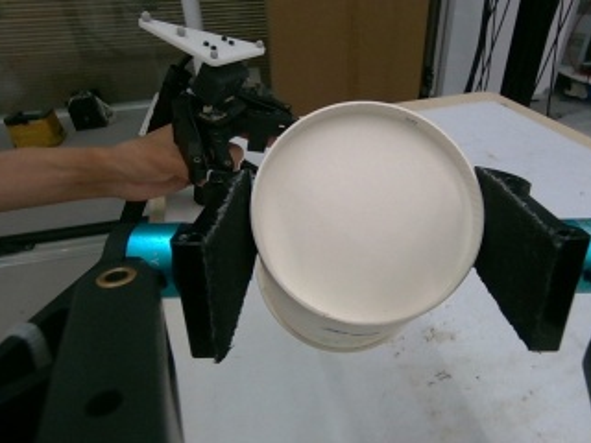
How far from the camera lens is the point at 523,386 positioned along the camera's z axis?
226 millimetres

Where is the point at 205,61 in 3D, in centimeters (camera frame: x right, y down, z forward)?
(-6.5, -11.8, 30.2)

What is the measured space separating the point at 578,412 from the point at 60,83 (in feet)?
7.916

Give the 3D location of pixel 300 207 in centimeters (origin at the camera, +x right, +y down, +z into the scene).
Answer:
(0.1, -0.3, 10.1)

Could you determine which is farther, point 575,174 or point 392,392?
point 575,174

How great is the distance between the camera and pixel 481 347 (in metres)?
0.251

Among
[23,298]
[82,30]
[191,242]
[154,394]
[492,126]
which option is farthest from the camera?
[82,30]

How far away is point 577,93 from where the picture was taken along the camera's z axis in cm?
245.7

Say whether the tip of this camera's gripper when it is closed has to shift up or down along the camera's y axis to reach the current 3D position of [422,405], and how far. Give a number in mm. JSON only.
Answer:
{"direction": "down", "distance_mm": 97}

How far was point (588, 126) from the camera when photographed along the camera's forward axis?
6.697 feet

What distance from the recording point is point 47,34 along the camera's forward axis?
1.945 meters

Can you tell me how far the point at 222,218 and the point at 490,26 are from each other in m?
1.498

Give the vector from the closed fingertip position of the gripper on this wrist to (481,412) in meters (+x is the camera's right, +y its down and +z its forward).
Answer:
(0.087, 0.100, 0.106)

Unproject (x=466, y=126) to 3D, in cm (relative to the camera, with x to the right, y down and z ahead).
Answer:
(23.9, -13.3, 54.1)

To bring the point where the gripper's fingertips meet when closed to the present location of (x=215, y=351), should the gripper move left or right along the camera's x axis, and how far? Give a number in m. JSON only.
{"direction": "left", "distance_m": 0.035}

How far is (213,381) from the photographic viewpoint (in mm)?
252

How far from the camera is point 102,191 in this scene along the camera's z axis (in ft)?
1.230

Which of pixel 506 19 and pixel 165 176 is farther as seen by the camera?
pixel 506 19

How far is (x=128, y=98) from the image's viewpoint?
216.2 cm

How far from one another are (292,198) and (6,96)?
249.2cm

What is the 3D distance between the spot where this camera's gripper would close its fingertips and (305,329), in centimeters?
2.7

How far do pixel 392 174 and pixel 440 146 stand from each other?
0.015 meters

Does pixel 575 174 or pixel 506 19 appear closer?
pixel 575 174

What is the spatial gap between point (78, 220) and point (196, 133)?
142.0 cm

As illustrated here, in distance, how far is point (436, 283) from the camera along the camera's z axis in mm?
94

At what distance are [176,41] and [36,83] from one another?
7.168 feet

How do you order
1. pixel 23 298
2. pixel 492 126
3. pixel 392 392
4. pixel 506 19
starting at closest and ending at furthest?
pixel 392 392 < pixel 492 126 < pixel 23 298 < pixel 506 19
